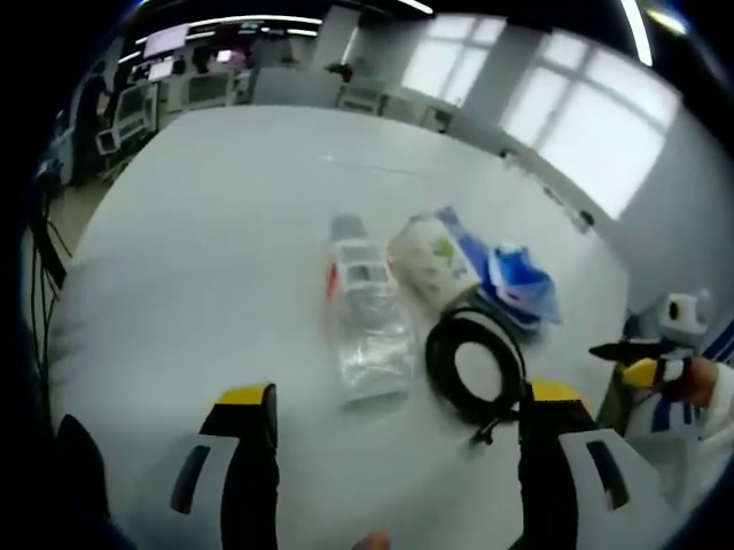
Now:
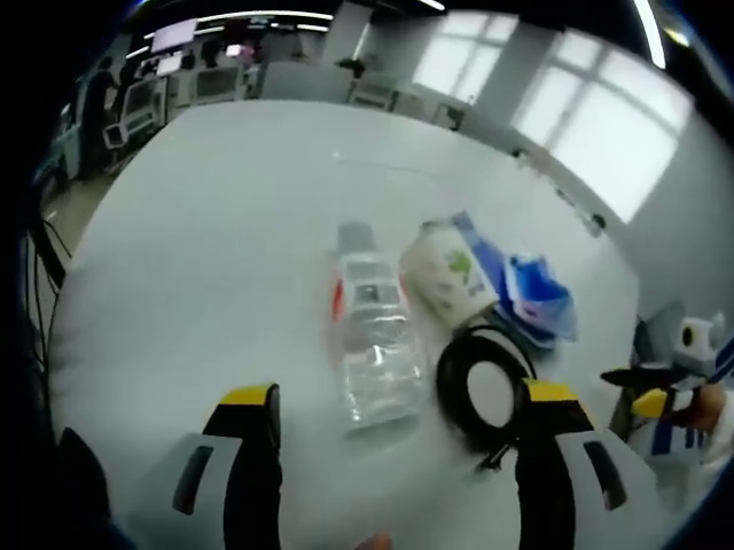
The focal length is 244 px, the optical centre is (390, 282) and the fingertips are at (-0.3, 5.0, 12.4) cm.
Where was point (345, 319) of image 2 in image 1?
[339, 296]
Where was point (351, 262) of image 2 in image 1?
[345, 247]
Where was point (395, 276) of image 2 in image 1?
[383, 260]
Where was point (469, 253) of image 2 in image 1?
[453, 241]
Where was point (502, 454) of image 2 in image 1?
[493, 426]
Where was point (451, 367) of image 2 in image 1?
[438, 347]
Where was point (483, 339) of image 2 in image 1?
[468, 321]
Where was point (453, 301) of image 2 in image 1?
[438, 284]
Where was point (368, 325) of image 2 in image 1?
[362, 300]
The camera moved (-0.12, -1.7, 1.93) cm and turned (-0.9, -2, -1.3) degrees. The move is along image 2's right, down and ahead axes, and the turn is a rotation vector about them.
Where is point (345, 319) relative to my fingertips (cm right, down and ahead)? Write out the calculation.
In image 1: (339, 296)
Lens distortion: small
With the camera's turn undone = (339, 296) rotated by (0.9, 2, 1.3) degrees = (348, 291)
Parallax in y = 291 − 319 = -28 px
Pixels from centre = 291 − 282 = 9 px
Depth = (focal length × move down − pixels from centre × move ahead) ÷ parallax = (244 × (-1.7) − 9 × 1.93) ÷ (-28) = (-414.8 − 17.37) ÷ (-28) = -432.17 ÷ (-28) = 15.4 cm
Right of the camera ≈ -3.0 cm
Down from the camera ≈ 2.4 cm
From the fingertips = (right, down, depth) − fingertips = (-3.0, 2.4, 15.4) − (-0.3, 5.0, 12.4) = (-2.7, -2.6, 3.0) cm
Between the fingers? no
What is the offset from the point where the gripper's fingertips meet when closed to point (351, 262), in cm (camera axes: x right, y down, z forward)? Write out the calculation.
In image 1: (345, 247)
Lens distortion: small
With the camera's turn undone = (345, 247) rotated by (0.9, 2, 1.3) degrees = (355, 242)
Parallax in y = 242 − 262 = -20 px
Pixels from centre = 242 − 282 = -40 px
Depth = (focal length × move down − pixels from centre × move ahead) ÷ parallax = (244 × (-1.7) − (-40) × 1.93) ÷ (-20) = (-414.8 − (-77.2)) ÷ (-20) = -337.6 ÷ (-20) = 16.9 cm
Right of the camera = (x − centre x) × depth ÷ focal length = (351 − 390) × 16.9 ÷ 244 = -2.7 cm
Down from the camera = (y − centre y) × depth ÷ focal length = (262 − 282) × 16.9 ÷ 244 = -1.4 cm
From the fingertips = (right, down, depth) − fingertips = (-2.7, -1.4, 16.9) − (-0.3, 5.0, 12.4) = (-2.4, -6.4, 4.5) cm
Between the fingers? no
